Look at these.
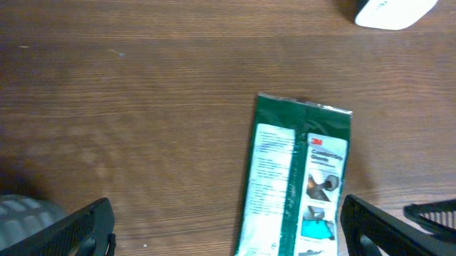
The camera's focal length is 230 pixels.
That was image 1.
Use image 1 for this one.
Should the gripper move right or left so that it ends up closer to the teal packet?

Right.

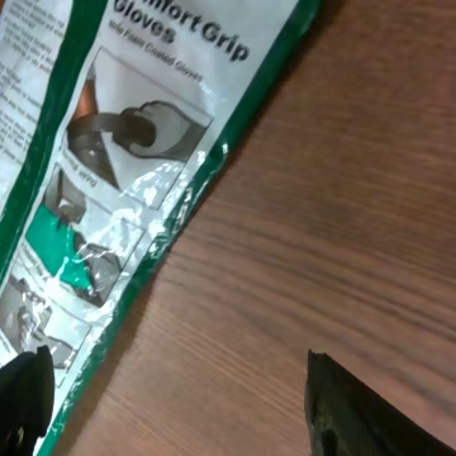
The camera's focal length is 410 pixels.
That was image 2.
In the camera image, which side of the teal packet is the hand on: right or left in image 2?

Right.

